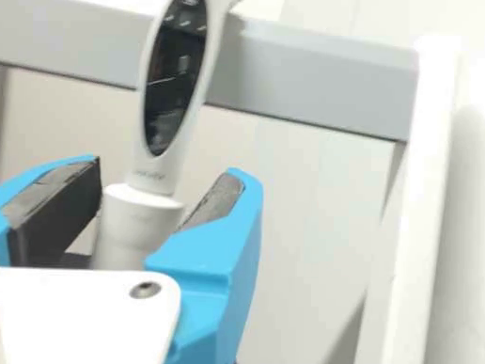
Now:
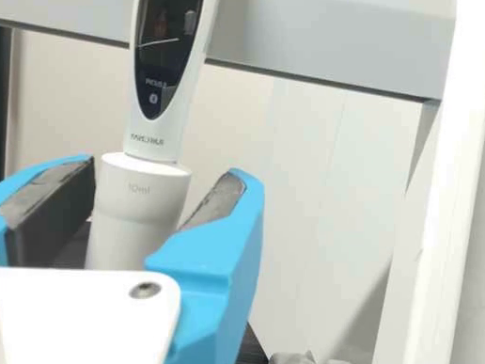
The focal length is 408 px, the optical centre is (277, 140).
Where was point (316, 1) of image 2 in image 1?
[300, 54]
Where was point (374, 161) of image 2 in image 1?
[352, 195]
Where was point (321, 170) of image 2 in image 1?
[303, 204]
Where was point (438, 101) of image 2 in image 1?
[406, 141]
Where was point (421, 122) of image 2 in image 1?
[392, 160]
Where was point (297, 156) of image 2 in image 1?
[279, 190]
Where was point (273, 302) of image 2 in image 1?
[254, 336]
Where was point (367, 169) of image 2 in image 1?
[345, 203]
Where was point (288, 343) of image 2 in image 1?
out of view
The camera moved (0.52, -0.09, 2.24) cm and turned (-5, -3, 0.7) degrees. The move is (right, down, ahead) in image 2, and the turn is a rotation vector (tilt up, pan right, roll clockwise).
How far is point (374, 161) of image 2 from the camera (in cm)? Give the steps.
In image 1: (352, 195)
Lens distortion: small
Without the rotation = (352, 195) rotated by (5, 3, -0.7) degrees = (374, 158)
Parallax in y = 158 - 161 = -3 px, too small to triangulate
Depth ≈ 29.8 cm
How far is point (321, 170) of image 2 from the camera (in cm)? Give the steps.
In image 1: (303, 204)
Lens distortion: small
Without the rotation = (303, 204) rotated by (5, 3, -0.7) degrees = (325, 168)
Parallax in x = 325 - 321 = 4 px, too small to triangulate
Depth ≈ 35.8 cm
